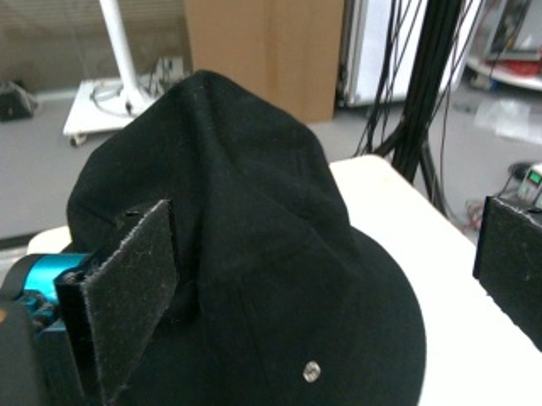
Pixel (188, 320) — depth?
Its depth is about 17.8 cm.
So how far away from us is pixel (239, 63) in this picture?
It's 185.4 cm away.
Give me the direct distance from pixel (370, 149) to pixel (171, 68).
Around 147.5 cm.
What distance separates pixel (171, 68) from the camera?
Pixel (171, 68) sits about 224.2 cm away.
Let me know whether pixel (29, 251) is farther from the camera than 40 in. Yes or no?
no
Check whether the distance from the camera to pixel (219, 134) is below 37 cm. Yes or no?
yes
